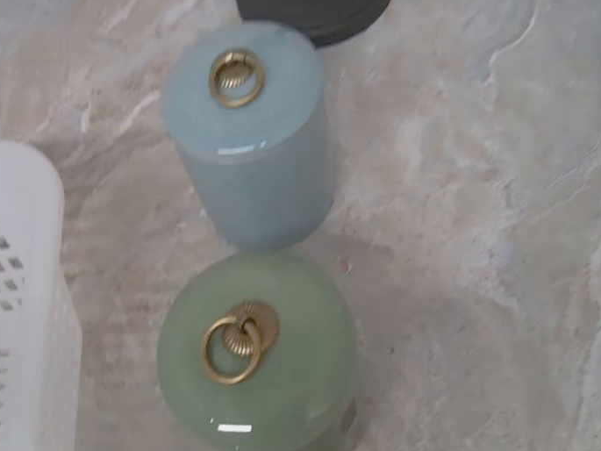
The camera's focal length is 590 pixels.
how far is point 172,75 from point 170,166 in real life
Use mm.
99 millimeters
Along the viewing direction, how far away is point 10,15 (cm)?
50.0 centimeters
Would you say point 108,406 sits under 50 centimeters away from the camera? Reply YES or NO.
YES
